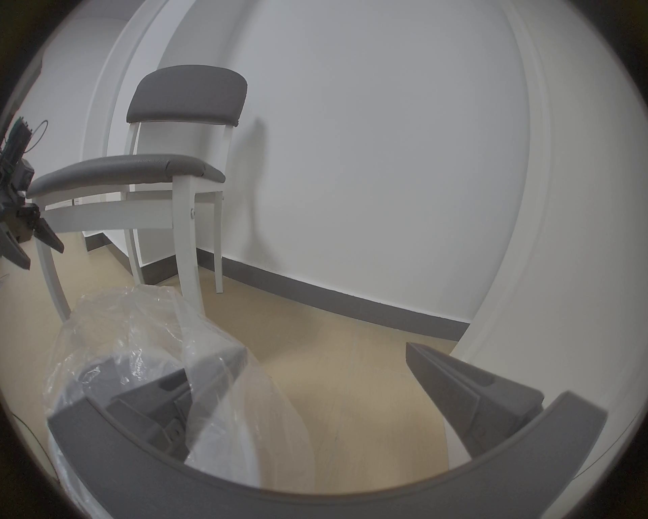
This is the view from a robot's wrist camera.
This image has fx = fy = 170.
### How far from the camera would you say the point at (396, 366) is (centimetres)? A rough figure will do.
About 44 centimetres from the camera.

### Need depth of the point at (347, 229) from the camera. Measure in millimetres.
546 millimetres or so.

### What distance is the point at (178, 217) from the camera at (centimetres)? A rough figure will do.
Roughly 18 centimetres from the viewpoint.

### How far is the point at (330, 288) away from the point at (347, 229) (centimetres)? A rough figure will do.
Around 22 centimetres, point to point.

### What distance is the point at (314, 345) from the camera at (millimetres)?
487 millimetres from the camera.

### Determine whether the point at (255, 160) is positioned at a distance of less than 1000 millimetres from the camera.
Yep

